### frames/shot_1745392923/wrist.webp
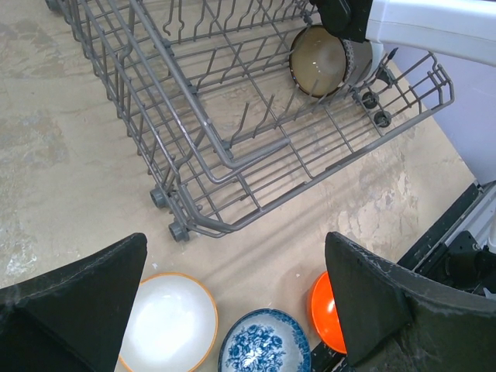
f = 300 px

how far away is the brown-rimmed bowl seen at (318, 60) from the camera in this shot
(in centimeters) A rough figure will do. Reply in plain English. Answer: The estimated depth of the brown-rimmed bowl seen at (318, 60) from the camera is 50 centimeters.
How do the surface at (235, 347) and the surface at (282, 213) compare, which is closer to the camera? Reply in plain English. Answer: The surface at (235, 347) and the surface at (282, 213) differ in depth, and the closer of them is the surface at (235, 347).
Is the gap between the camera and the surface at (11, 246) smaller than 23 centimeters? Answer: no
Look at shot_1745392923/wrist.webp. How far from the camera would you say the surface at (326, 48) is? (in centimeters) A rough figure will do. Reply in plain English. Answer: The estimated depth of the surface at (326, 48) from the camera is 48 centimeters.
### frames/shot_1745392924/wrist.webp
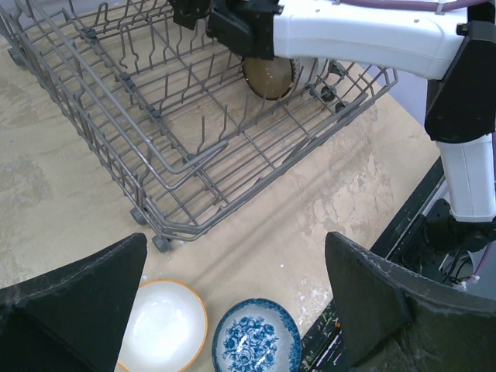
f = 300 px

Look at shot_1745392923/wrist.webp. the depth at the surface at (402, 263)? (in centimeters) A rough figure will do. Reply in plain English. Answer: The z-distance from the camera to the surface at (402, 263) is 55 centimeters.
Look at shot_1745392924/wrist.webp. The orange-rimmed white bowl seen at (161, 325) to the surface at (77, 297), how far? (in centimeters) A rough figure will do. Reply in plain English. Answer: The orange-rimmed white bowl seen at (161, 325) and the surface at (77, 297) are 35 centimeters apart.
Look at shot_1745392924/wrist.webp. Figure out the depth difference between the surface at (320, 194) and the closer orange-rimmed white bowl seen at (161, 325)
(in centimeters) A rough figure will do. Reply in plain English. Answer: The range offset of the surface at (320, 194) beyond the orange-rimmed white bowl seen at (161, 325) is 17 centimeters.
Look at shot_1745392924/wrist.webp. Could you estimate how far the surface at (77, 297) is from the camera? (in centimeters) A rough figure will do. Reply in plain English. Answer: The distance from the camera to the surface at (77, 297) is 9 centimeters.
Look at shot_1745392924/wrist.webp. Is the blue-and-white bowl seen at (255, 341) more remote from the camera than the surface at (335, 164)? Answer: no
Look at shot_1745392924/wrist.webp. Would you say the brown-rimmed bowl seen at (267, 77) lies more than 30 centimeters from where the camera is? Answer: yes
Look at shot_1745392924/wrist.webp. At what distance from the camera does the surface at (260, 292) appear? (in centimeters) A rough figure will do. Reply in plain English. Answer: The camera is separated from the surface at (260, 292) by 47 centimeters.
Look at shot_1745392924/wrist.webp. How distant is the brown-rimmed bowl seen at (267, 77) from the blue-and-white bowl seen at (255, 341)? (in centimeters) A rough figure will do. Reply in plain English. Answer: The real-world distance between the blue-and-white bowl seen at (255, 341) and the brown-rimmed bowl seen at (267, 77) is approximately 43 centimeters.
